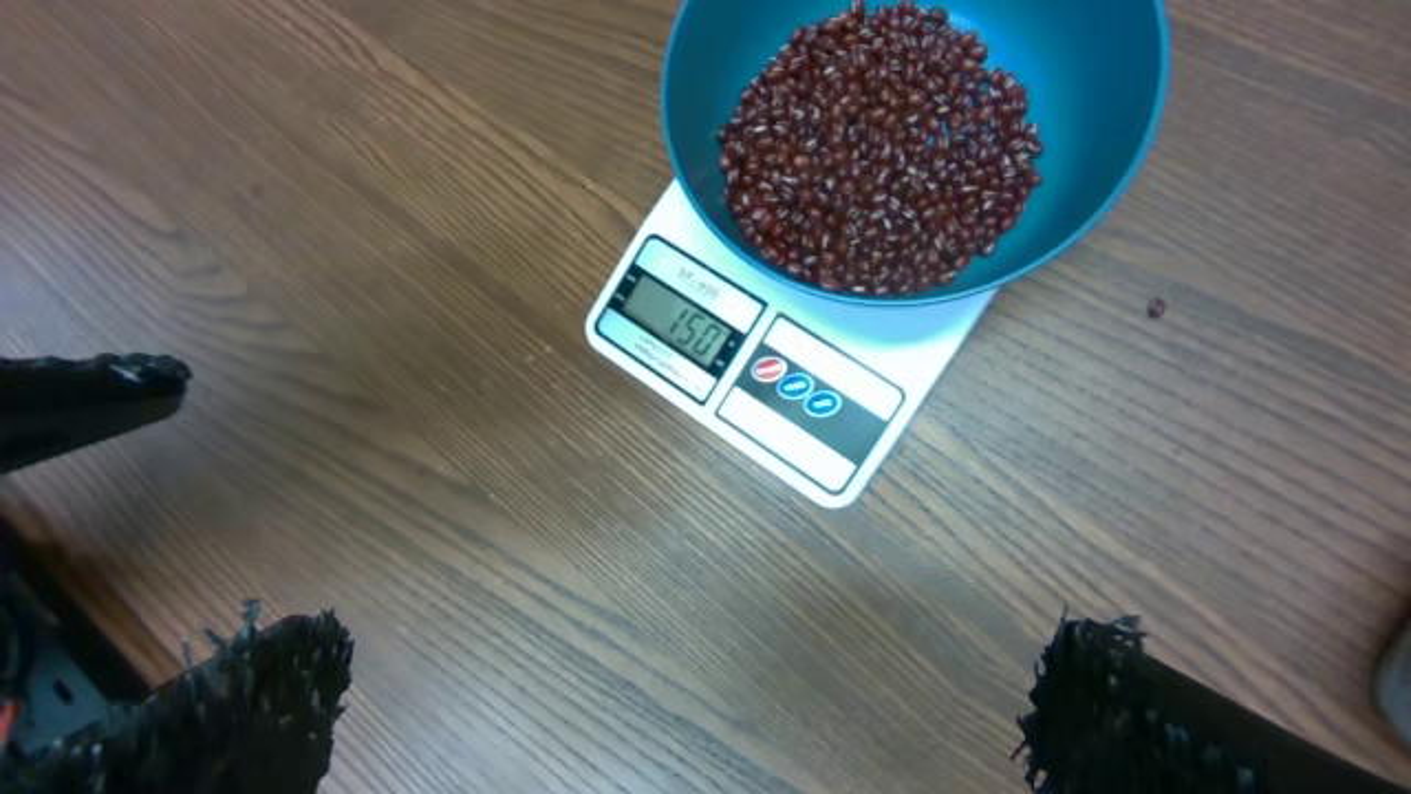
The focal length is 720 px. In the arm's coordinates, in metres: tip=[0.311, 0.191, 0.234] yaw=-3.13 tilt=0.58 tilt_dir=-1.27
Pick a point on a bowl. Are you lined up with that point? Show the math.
Bowl: pixel (1103, 155)
Where the gripper would land: (799, 536)
Error right in the image ≈ 0.112 m
Error up in the image ≈ 0.137 m
Image right, in the arm's axes = (cos(yaw), sin(yaw)) = (cos(-3.13), sin(-3.13)) = (-1.000, -0.012)
Image up, in the arm's axes = (-sin(yaw), cos(yaw)) = (0.012, -1.000)
Move = error right × image right + error up × image up = 0.112 × (-1.000, -0.012) + 0.137 × (0.012, -1.000) = (-0.110, -0.138) m
Goal = tip + move = (0.311, 0.191) + (-0.110, -0.138) = (0.201, 0.053) m
Distance to move = √((-0.110)² + (-0.138)²) = 0.176 m
Lined up (within 0.02 m)? 0.176 ≥ 0.02, so no
